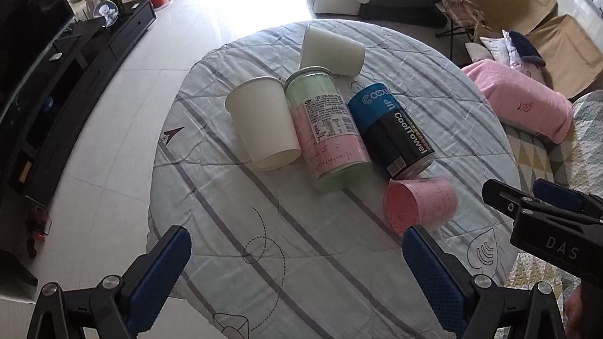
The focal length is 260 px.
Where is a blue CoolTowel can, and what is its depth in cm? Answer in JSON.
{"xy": [396, 145], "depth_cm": 26.0}
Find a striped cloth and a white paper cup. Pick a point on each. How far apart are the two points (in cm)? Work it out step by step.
Striped cloth: at (301, 274), depth ≈ 24.2 cm
White paper cup: at (257, 107), depth ≈ 26.4 cm
Offset across the image ≈ 17.8 cm
Depth offset = 26.4 - 24.2 = 2.2 cm
Total distance = √(offset across the image² + depth offset²) = √(17.8² + 2.2²) = 17.9 cm
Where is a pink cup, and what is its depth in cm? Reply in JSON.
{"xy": [419, 201], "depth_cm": 21.7}
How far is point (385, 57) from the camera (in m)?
0.401
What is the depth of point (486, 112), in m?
0.360
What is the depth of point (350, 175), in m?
0.257
